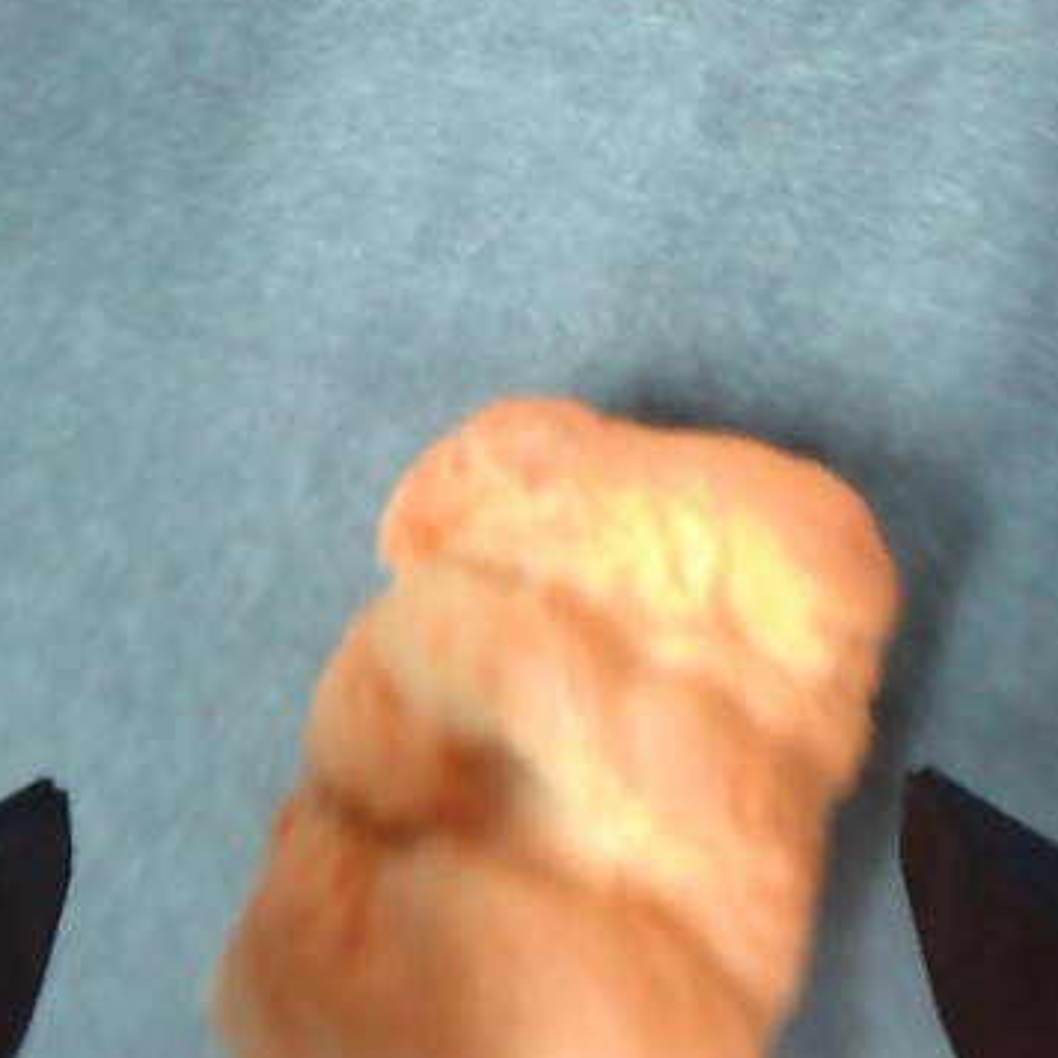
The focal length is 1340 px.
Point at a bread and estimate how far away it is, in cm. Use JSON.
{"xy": [578, 800], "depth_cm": 12.8}
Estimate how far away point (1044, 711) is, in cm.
15.9
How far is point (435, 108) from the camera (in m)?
0.19
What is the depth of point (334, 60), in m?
0.20
